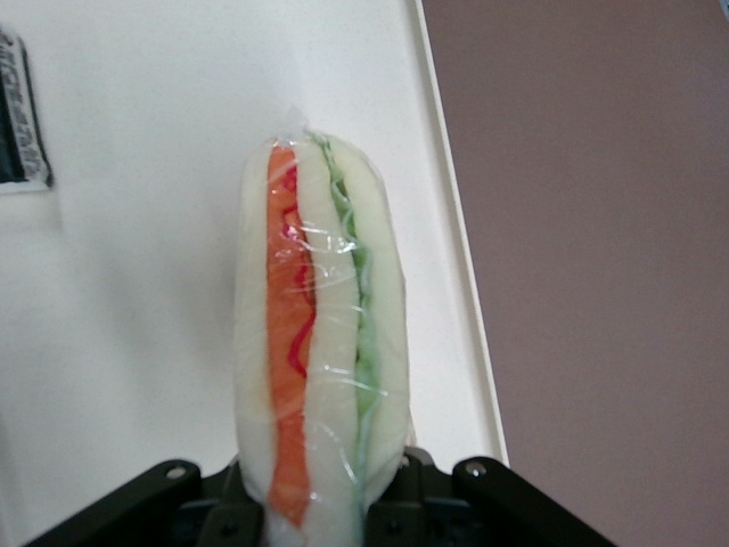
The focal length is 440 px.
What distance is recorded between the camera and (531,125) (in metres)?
0.251

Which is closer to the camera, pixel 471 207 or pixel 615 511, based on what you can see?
pixel 471 207

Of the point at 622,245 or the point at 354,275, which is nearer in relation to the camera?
the point at 354,275

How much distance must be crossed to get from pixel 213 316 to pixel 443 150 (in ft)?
0.497

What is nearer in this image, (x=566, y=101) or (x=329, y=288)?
(x=329, y=288)

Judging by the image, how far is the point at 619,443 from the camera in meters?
0.268

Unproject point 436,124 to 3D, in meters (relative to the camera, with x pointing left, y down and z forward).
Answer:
(-0.037, -0.082, 0.241)

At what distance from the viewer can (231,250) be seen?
228mm

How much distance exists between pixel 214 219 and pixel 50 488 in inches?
6.23

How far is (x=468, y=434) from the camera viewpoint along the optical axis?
251mm

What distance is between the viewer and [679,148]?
266 mm

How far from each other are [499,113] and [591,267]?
106 mm

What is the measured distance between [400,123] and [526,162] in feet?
0.252

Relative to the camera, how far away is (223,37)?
8.80 inches

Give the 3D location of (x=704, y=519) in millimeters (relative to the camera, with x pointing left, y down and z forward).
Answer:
(-215, 157, 280)

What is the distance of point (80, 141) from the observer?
0.215 m

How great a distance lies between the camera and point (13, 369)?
0.703 ft
